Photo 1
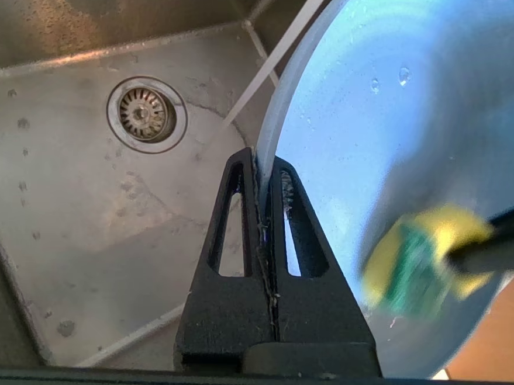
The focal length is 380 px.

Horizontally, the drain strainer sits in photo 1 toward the left.
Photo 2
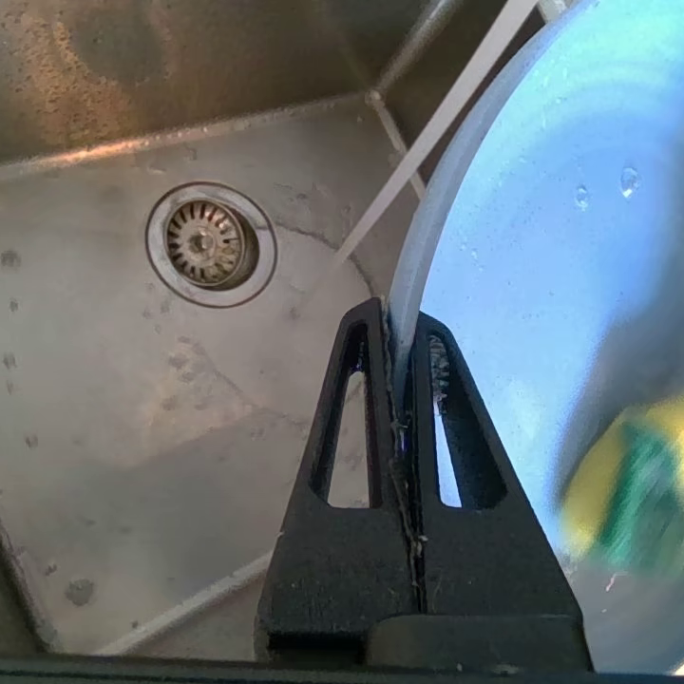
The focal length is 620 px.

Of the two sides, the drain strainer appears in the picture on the left.
